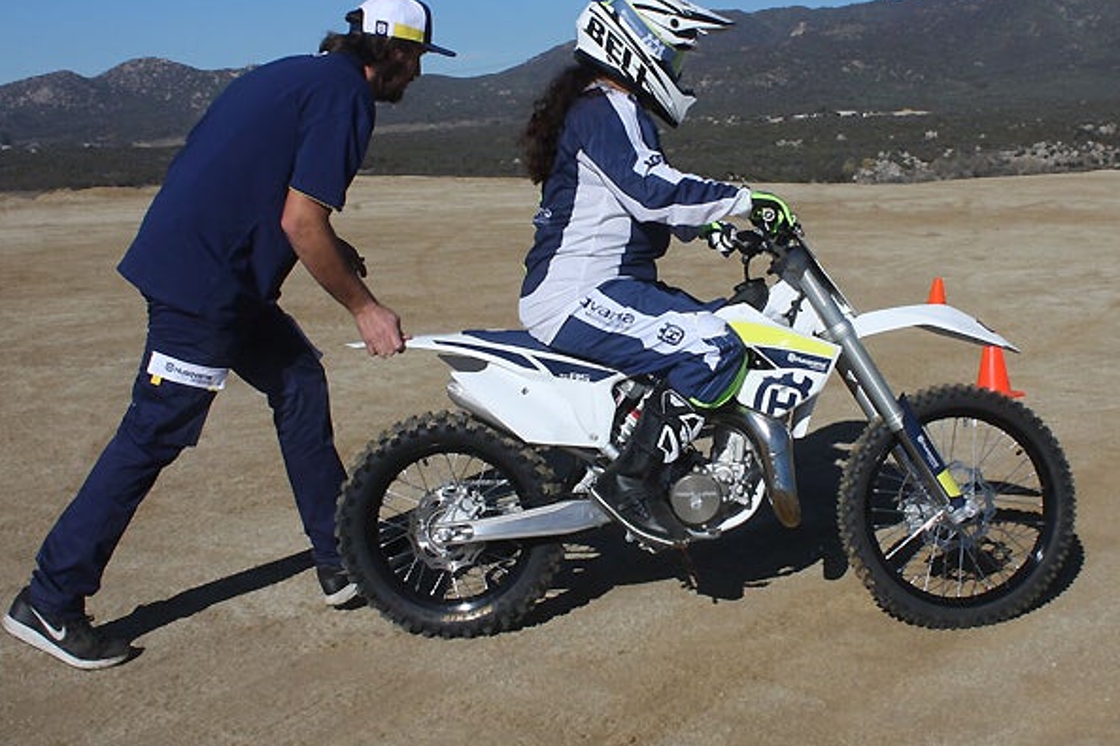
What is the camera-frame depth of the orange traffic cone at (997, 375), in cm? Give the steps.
Edge pixels: (999, 347), (999, 393)
Actual size across the view ≈ 25.7 cm
Size in the image = 393 - 347 = 46 px
Focal length ≈ 1390 px
Distance from the camera = focal length · actual size / size in the image = 1390 · 25.7 / 46 = 776.6 cm
